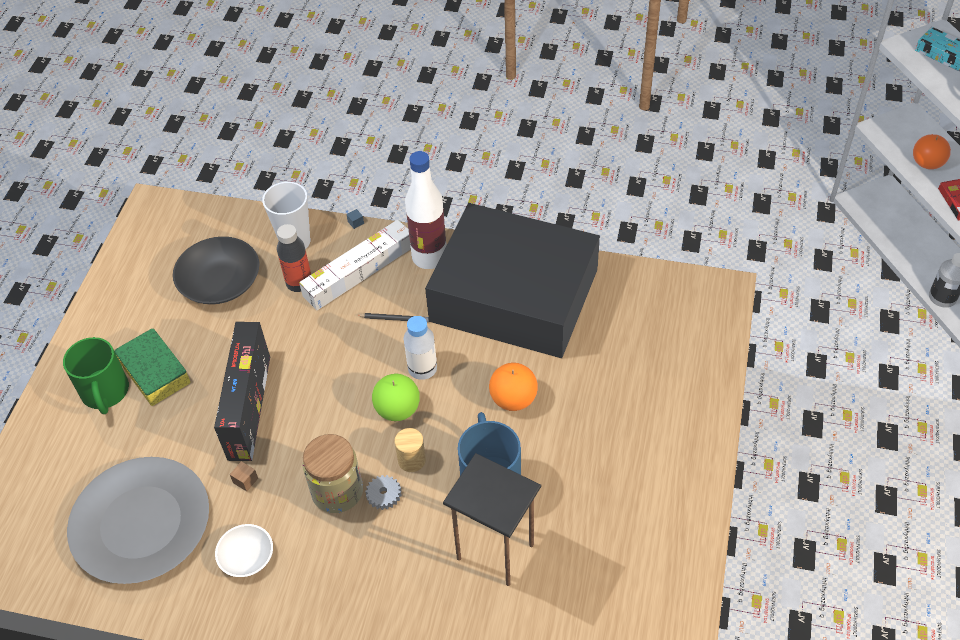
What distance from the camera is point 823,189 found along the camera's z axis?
295.9 cm

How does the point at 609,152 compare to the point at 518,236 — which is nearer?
the point at 518,236

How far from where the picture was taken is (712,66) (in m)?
3.249

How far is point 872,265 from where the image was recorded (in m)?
2.806

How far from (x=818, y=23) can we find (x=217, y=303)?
7.061ft

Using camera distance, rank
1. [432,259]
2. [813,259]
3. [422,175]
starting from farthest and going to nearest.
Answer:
[813,259] → [432,259] → [422,175]

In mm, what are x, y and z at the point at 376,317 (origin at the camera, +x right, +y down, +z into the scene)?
(-167, -4, 1908)

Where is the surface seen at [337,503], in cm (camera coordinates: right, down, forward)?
(-20.2, 26.1, 167.6)

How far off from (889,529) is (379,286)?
3.897 feet

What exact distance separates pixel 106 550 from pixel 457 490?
0.533 metres

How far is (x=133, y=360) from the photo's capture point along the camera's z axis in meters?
1.838

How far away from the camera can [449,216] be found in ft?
9.669

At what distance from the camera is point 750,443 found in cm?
252.2

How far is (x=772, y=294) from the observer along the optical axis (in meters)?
2.763

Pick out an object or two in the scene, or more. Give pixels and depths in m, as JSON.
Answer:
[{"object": "bowl", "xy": [216, 270], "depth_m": 1.984}, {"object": "pen", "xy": [388, 317], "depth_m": 1.906}]

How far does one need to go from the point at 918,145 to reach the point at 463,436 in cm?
147.4

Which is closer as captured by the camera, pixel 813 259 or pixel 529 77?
pixel 813 259

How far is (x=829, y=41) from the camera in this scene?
3.295 metres
